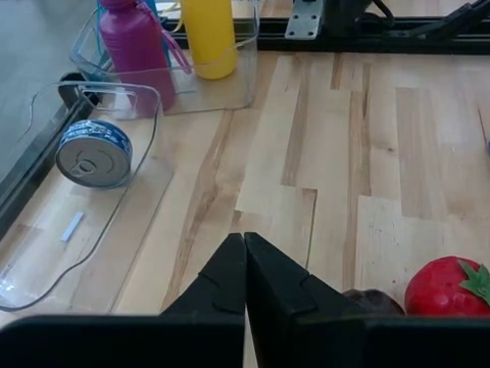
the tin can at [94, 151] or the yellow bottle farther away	the yellow bottle
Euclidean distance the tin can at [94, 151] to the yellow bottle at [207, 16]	24.1 cm
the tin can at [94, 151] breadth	8.1 cm
